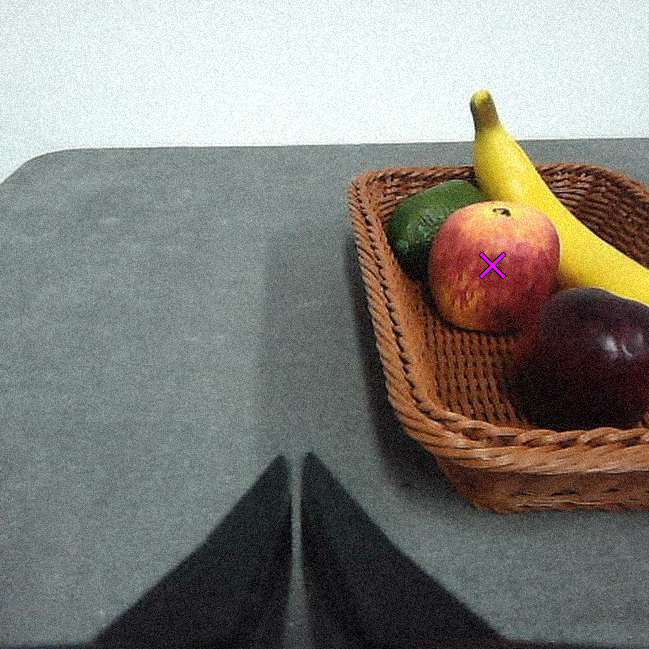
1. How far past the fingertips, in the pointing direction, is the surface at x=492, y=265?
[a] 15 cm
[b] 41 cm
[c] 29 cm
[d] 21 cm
d
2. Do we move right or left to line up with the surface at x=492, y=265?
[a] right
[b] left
a
